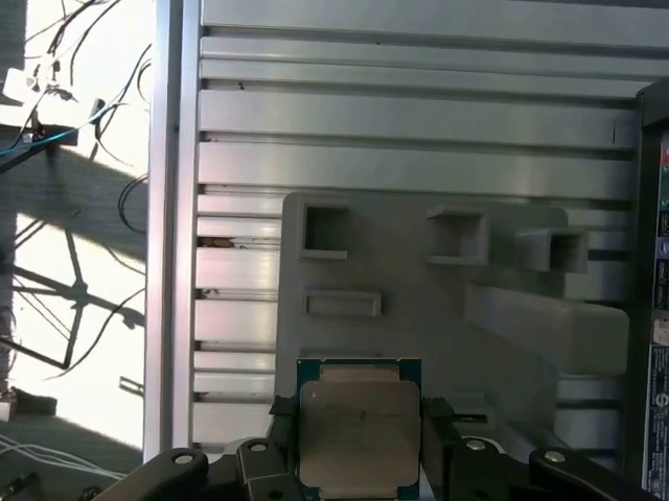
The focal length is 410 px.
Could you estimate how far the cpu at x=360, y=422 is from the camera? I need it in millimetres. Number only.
139
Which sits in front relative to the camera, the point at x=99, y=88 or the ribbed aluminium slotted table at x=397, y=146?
ribbed aluminium slotted table at x=397, y=146
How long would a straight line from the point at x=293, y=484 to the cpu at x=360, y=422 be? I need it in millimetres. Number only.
53
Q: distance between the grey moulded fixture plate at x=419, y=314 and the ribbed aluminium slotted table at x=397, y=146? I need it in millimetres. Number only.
130
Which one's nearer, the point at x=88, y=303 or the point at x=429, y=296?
point at x=429, y=296
